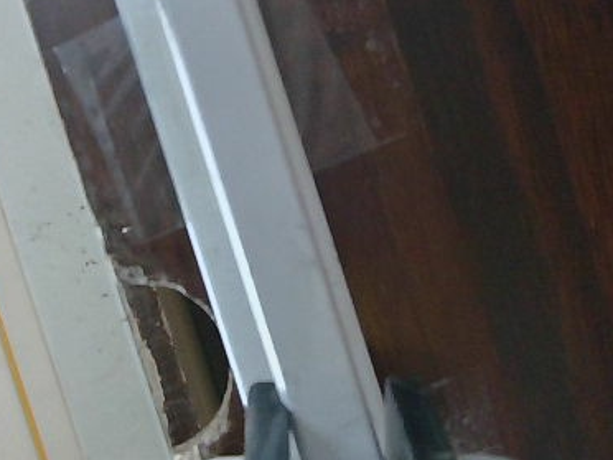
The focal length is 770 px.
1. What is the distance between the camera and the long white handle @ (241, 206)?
14.3 cm
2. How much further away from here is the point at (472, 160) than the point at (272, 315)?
11.9 cm
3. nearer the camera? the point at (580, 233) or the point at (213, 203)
the point at (213, 203)
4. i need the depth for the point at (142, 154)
24.8 cm
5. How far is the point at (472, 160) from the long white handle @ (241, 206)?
13.9 cm
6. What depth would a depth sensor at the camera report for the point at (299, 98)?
25.6 cm
